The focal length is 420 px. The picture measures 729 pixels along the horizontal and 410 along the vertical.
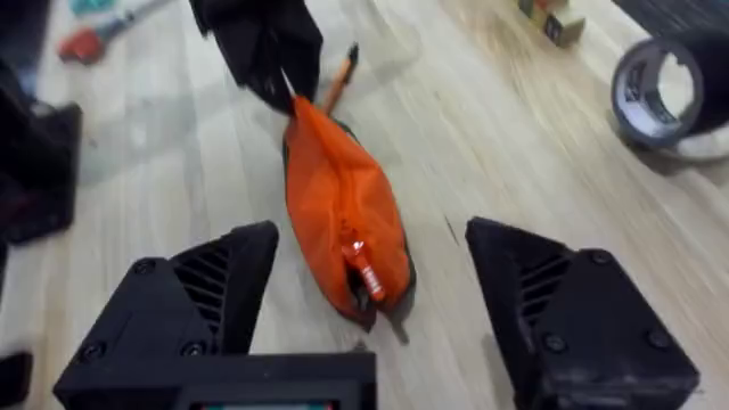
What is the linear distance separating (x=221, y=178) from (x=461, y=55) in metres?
0.32

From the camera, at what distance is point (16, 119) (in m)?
0.43

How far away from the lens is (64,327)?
398mm

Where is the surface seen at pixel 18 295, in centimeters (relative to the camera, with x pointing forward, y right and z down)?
(42.2, -35.6, 9.8)

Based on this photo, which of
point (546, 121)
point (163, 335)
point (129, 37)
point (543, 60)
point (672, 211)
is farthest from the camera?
point (129, 37)

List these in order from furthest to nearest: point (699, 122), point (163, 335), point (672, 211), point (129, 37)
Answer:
point (129, 37) > point (672, 211) > point (699, 122) > point (163, 335)

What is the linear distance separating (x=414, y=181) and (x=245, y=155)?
19.7 cm

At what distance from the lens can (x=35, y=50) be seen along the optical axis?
64.5cm

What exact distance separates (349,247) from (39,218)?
0.38 m

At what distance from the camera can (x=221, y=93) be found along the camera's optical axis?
53.8cm

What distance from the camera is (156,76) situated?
57.4 centimetres

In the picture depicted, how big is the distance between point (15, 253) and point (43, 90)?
0.27m

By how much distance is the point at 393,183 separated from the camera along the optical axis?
0.43m

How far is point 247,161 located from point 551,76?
14.13 inches

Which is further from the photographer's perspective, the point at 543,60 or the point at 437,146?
the point at 543,60

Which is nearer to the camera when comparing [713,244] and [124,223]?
[713,244]

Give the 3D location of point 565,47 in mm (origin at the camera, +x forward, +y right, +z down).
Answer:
(496, 233, -181)

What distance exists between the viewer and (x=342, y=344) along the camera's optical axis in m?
0.35

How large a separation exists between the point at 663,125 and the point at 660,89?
6.8cm

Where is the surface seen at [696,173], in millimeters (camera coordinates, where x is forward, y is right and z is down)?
(390, 306, -24)

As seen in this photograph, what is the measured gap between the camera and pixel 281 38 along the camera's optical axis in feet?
1.22

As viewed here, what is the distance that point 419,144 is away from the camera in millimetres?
452

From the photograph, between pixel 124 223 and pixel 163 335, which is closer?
pixel 163 335
